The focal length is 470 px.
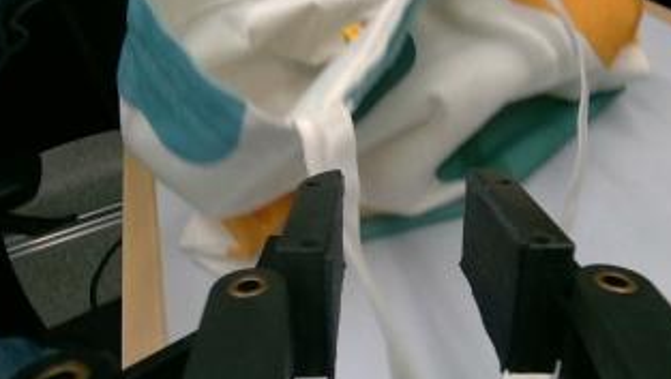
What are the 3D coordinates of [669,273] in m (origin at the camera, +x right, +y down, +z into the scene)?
(0.192, 0.048, 0.255)

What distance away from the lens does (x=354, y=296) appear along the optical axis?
0.279 metres

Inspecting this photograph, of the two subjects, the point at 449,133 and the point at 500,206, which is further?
the point at 449,133

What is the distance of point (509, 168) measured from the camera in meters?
0.306

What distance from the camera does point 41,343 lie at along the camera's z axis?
0.421m

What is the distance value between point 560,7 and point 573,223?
138mm

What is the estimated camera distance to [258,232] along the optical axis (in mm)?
283

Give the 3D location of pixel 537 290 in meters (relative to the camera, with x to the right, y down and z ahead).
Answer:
(0.033, 0.016, 0.074)

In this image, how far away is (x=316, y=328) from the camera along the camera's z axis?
75 mm

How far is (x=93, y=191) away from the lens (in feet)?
4.764

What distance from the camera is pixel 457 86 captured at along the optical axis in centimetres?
26.3

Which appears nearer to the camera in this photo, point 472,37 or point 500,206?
point 500,206

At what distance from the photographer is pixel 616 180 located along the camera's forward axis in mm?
308

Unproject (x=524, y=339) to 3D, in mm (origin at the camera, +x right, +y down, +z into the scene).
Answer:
(32, 25, 77)

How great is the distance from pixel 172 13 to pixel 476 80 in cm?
17.8

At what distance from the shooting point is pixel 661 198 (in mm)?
291

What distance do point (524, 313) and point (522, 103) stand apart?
0.281 metres

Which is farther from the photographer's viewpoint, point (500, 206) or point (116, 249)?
point (116, 249)

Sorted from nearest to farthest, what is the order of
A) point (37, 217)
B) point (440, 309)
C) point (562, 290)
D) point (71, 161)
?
1. point (562, 290)
2. point (440, 309)
3. point (37, 217)
4. point (71, 161)

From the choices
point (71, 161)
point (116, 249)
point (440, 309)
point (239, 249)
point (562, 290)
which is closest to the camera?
point (562, 290)

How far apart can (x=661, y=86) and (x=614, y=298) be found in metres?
0.398

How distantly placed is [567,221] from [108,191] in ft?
4.672

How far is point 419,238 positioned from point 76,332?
1.044 feet
